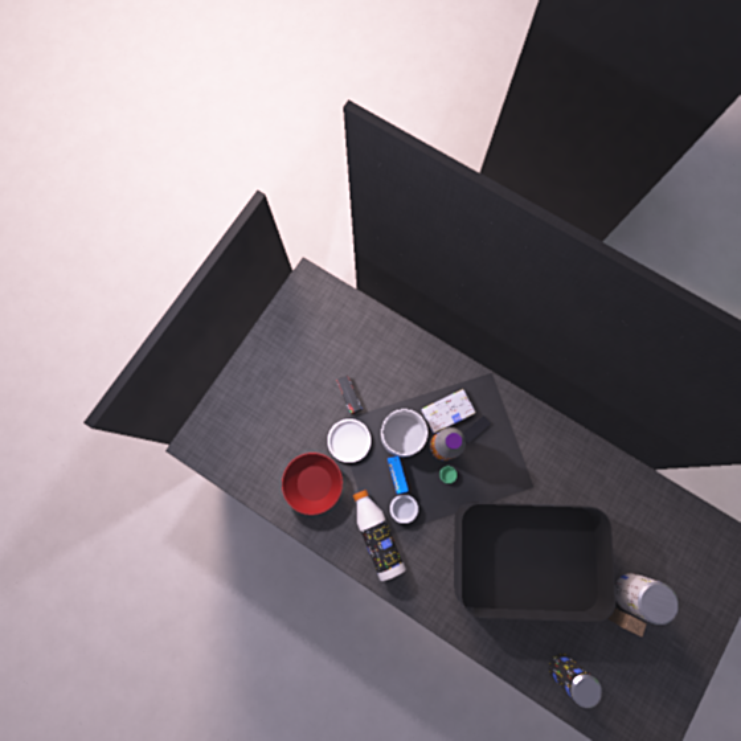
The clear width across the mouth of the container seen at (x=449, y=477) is 3 centimeters.
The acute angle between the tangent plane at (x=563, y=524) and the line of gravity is 90°.
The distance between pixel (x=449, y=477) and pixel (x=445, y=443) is 14 centimeters.
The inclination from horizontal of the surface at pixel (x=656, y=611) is 0°.
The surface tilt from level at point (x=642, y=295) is 90°.
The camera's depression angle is 78°.
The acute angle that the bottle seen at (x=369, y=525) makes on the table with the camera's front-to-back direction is 22°.
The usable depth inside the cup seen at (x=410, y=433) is 7 centimeters.
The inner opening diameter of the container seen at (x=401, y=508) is 5 centimeters.
